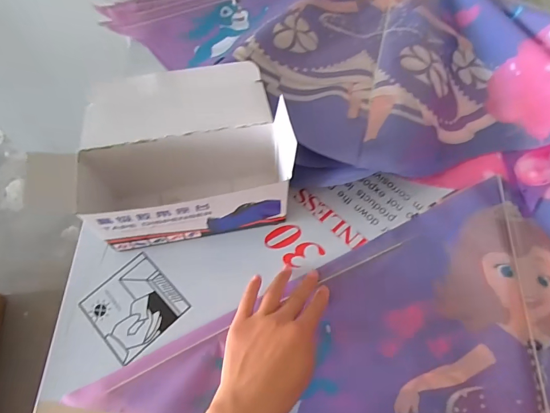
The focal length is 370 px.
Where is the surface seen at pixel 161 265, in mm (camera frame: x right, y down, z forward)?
(-135, 70, 437)

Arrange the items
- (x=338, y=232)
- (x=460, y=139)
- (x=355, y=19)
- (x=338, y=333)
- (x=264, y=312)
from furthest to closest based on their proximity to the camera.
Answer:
1. (x=355, y=19)
2. (x=460, y=139)
3. (x=338, y=232)
4. (x=338, y=333)
5. (x=264, y=312)

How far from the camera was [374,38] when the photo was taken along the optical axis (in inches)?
21.41

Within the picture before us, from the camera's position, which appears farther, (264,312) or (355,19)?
(355,19)

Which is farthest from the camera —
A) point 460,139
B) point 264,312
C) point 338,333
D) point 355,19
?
point 355,19

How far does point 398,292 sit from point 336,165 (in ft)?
0.52

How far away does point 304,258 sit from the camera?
17.42 inches

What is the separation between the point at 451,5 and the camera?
1.941 ft

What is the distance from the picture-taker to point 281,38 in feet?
1.70

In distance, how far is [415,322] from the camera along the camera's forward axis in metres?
0.41

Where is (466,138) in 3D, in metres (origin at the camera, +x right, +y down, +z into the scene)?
(0.259, -0.092, 0.513)

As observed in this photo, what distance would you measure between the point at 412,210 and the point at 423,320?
0.440 ft

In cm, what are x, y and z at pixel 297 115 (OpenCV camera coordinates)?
(2.7, -11.0, 45.3)

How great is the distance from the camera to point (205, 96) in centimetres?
43.2

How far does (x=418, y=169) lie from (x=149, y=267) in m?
0.35

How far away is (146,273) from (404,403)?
0.31 metres

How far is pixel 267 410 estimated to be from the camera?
0.30m

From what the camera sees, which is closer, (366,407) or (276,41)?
(366,407)

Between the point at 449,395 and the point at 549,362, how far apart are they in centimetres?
10.8

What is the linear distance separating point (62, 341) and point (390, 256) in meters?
0.38

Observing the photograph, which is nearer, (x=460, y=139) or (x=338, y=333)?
(x=338, y=333)

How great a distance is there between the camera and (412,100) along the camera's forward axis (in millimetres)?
474

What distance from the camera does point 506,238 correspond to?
44.3 centimetres
